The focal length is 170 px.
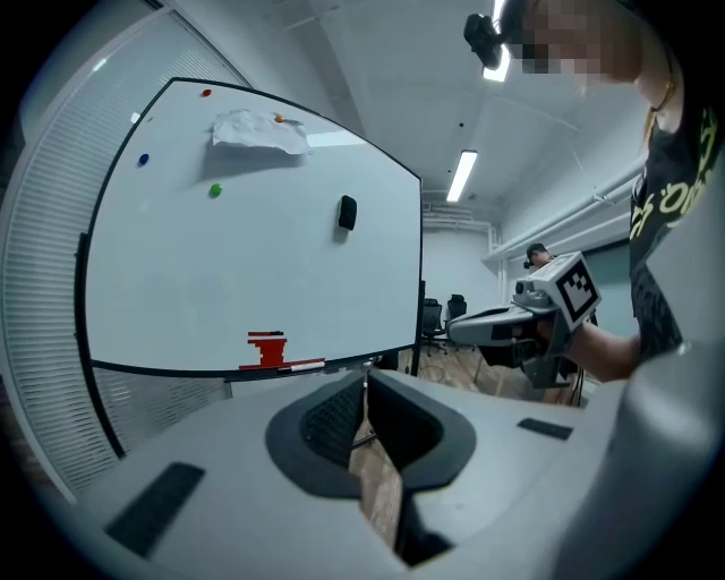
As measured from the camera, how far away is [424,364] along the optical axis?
7.960 feet

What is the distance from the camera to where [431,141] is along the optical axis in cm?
208.4

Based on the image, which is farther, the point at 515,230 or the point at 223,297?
the point at 515,230

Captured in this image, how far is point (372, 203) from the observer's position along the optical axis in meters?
0.621

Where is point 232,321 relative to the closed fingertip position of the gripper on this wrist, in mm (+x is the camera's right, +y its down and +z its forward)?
(-328, 27, 245)

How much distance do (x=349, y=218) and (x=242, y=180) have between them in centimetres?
32.8

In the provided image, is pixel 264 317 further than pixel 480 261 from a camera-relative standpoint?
No

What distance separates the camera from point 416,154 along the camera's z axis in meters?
2.428

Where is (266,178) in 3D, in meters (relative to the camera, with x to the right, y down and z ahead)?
(-0.273, -0.311, 0.396)

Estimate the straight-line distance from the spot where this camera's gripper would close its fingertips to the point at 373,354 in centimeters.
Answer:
54.3

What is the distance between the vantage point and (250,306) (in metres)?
0.384

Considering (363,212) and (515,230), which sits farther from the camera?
(515,230)

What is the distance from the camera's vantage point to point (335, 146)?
522 mm

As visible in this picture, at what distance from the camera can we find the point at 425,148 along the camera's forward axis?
7.450 feet

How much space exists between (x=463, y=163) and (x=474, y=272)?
8.016 feet

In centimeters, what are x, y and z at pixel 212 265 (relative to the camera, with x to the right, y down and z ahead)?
(-36.0, -5.4, 32.8)

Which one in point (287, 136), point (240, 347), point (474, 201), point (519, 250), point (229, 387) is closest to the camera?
point (240, 347)

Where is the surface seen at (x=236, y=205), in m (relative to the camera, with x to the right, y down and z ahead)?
(-0.328, -0.214, 0.355)

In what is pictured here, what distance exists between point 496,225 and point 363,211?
429.0cm

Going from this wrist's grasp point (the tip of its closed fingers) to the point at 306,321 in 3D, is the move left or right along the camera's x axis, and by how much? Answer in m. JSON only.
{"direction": "left", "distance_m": 0.172}

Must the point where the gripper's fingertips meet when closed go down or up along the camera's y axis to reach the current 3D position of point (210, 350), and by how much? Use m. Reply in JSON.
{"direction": "down", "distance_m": 0.097}

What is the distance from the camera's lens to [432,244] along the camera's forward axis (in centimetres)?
375.6

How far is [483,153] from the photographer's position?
1997 millimetres

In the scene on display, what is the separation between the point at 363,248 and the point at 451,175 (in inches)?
134.99

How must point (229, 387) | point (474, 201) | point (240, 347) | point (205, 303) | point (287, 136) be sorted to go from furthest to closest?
1. point (474, 201)
2. point (229, 387)
3. point (287, 136)
4. point (240, 347)
5. point (205, 303)

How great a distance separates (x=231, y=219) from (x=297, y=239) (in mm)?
183

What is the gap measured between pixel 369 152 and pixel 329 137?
194mm
